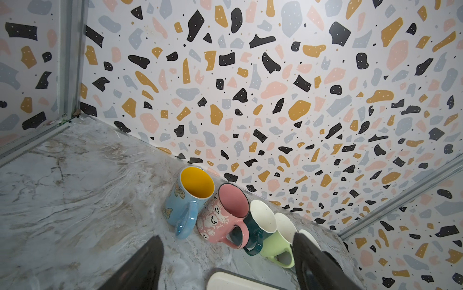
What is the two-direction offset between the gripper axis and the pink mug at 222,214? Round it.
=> 1 cm to the left / 18 cm down.
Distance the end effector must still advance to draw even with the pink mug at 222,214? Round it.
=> 19 cm.
